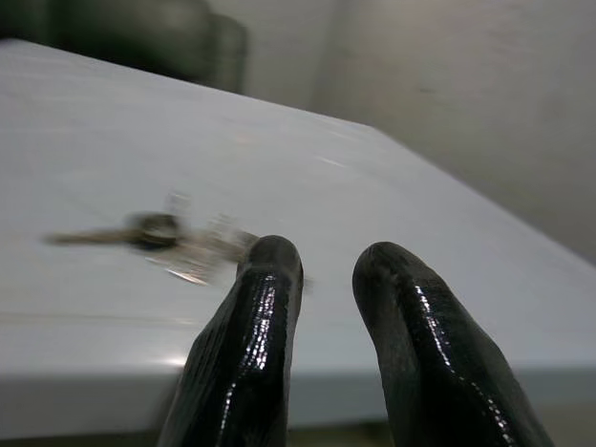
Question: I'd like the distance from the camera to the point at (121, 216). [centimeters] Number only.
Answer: 26.2

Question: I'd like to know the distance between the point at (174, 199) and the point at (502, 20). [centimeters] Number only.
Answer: 90.8

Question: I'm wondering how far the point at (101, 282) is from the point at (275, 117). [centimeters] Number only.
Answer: 61.4

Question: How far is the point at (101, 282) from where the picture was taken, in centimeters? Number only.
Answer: 20.2

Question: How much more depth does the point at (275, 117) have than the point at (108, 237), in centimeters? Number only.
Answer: 52.5

